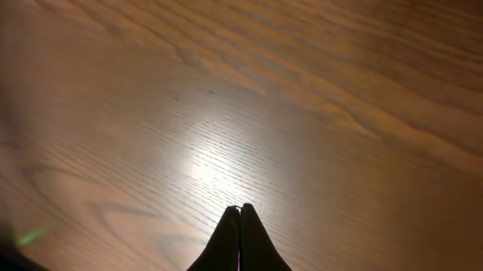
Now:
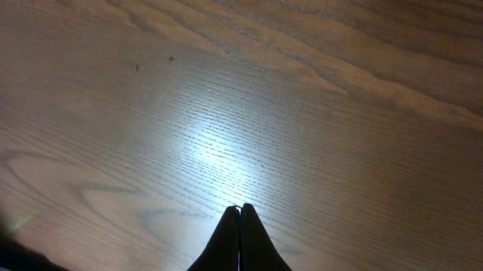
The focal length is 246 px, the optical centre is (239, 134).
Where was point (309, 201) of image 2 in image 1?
[333, 240]
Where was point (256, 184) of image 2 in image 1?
[282, 219]
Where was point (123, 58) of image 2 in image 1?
[164, 87]
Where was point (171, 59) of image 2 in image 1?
[211, 92]
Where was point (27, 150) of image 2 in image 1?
[54, 166]
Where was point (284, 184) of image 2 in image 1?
[310, 221]
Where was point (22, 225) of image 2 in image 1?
[33, 239]
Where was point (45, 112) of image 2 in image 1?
[79, 131]
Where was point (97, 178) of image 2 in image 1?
[120, 199]
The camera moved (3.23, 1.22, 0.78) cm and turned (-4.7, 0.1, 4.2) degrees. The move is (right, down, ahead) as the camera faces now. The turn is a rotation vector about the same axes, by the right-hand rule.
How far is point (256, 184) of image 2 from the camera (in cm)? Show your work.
Same point in image 1: (282, 219)
Lens distortion: small
Without the rotation = (282, 219) rotated by (4.7, -0.1, -4.2) degrees = (286, 194)
Shift in x = 286 - 256 = 30 px
Pixels from centre = 286 - 239 = 47 px
Depth = (focal length * move right - pixels from centre * move ahead) / shift = (246 * 3.23 - 47 * 0.78) / 30 = (794.58 - 36.66) / 30 = 757.92 / 30 = 25.3 cm
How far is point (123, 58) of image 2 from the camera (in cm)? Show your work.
Same point in image 1: (164, 87)
Lens distortion: small
Without the rotation = (164, 87) rotated by (4.7, -0.1, -4.2) degrees = (158, 71)
Shift in x = 158 - 123 = 35 px
Pixels from centre = 158 - 239 = -81 px
Depth = (focal length * move right - pixels from centre * move ahead) / shift = (246 * 3.23 - (-81) * 0.78) / 35 = (794.58 - (-63.18)) / 35 = 857.76 / 35 = 24.5 cm
